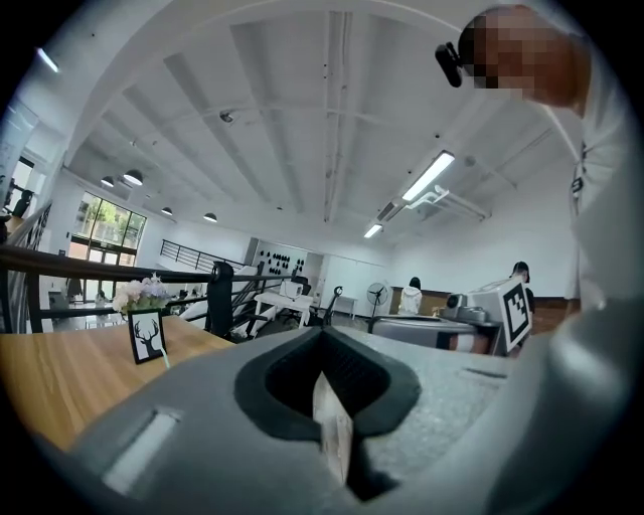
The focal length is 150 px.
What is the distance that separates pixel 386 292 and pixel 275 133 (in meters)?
5.735

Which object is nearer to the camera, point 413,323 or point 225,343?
point 413,323

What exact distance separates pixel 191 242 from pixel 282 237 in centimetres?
398.6

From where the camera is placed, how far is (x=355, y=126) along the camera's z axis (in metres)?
1.862

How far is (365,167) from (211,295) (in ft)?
10.455

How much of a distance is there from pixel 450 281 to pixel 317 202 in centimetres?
429.1

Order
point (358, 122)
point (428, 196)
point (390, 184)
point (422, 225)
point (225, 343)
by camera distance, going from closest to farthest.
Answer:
point (225, 343), point (358, 122), point (428, 196), point (390, 184), point (422, 225)

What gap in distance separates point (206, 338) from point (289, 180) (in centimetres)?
399.5

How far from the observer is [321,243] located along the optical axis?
5726 mm

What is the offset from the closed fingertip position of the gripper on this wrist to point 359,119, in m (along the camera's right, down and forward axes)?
(0.552, -1.998, 1.615)

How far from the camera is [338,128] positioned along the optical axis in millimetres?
1934

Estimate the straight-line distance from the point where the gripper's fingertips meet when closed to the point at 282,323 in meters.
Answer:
3.692

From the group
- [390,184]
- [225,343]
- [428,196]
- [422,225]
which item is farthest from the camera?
[422,225]

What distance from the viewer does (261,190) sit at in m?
4.734

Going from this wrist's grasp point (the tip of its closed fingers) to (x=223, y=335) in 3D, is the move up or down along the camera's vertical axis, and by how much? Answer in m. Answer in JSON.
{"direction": "down", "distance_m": 0.667}

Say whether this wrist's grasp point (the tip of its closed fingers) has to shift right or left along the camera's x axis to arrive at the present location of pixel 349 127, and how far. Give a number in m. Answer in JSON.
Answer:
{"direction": "right", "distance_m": 0.433}

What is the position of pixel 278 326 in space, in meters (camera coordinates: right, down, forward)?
(-0.932, 1.591, 3.079)

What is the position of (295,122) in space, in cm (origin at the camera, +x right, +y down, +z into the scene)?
(-43.3, -225.2, 209.1)

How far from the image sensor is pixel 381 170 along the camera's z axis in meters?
2.681

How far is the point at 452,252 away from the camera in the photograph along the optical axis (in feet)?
9.372

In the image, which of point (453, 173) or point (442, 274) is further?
point (442, 274)

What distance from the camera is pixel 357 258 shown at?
18.482ft

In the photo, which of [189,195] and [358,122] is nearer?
[358,122]

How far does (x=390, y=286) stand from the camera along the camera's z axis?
541.1cm

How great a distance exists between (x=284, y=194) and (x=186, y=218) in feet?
15.207

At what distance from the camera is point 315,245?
571.2 cm

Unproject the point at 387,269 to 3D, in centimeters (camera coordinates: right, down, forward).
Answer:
(258.0, 58.2, 554.4)
